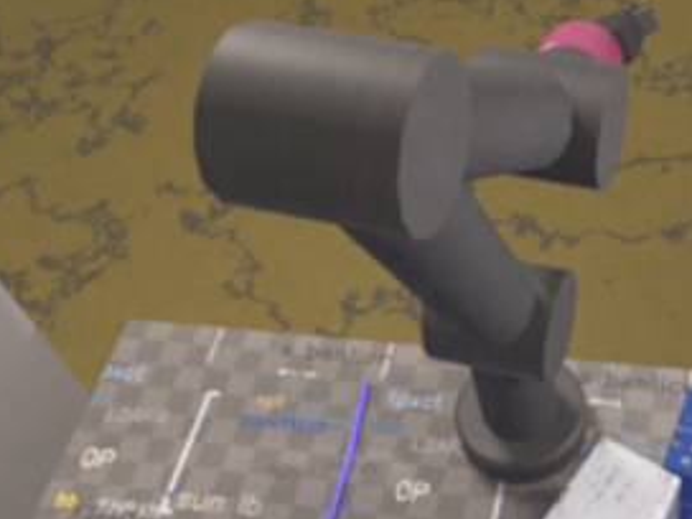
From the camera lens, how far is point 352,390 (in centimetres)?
100.3

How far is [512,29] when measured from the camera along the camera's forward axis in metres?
2.276

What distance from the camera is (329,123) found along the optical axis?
45.6 centimetres

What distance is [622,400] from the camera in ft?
3.047

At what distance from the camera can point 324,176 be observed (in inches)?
18.27

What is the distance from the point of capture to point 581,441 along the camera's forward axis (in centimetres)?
89.8
